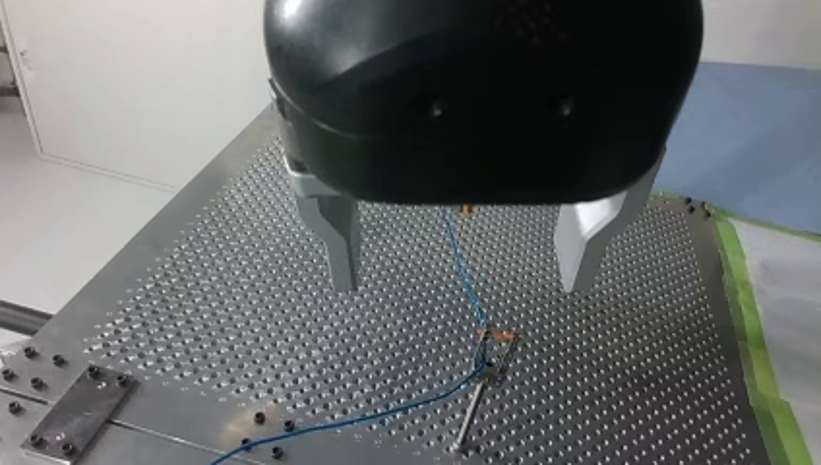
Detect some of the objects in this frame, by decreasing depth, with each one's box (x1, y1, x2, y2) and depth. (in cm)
- metal plate: [33, 114, 767, 465], 67.5 cm
- green tape: [713, 209, 811, 465], 66.2 cm
- metal rod: [0, 300, 50, 335], 65.9 cm
- metal rod: [453, 380, 488, 453], 58.3 cm
- metal plate: [21, 366, 136, 463], 53.8 cm

